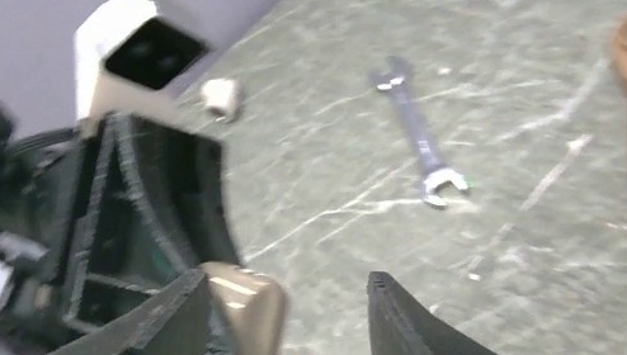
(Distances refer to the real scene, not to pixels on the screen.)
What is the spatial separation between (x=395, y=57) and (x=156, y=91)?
445 mm

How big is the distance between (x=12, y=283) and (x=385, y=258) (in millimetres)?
344

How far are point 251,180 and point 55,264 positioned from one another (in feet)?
1.364

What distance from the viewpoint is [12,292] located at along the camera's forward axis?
0.481 meters

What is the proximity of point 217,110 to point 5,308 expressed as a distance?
1.163 feet

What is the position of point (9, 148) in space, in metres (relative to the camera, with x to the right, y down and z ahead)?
(-0.163, -0.015, 0.294)

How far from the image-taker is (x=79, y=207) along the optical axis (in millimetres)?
253

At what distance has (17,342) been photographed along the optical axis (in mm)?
484

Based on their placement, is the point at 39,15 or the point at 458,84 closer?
the point at 458,84

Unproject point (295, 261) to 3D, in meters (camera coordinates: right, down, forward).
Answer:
(-0.019, 0.088, 0.570)

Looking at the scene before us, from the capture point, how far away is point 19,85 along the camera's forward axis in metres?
0.703

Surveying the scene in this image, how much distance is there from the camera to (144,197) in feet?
0.786

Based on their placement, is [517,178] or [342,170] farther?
[342,170]

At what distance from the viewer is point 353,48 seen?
2.365 ft

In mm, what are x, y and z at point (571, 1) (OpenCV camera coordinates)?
(286, -194, 621)

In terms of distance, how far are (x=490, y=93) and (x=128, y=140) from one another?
0.447 meters

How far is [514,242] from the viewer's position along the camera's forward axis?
1.602 feet

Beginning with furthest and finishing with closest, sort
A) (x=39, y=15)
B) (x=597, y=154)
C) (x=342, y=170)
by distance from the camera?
(x=39, y=15) → (x=342, y=170) → (x=597, y=154)

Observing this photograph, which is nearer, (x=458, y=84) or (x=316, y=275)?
(x=316, y=275)

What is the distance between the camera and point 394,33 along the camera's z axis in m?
0.707

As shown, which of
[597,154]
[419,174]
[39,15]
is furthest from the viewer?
[39,15]

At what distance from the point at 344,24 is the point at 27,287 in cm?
50.4

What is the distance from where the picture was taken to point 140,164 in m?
0.244
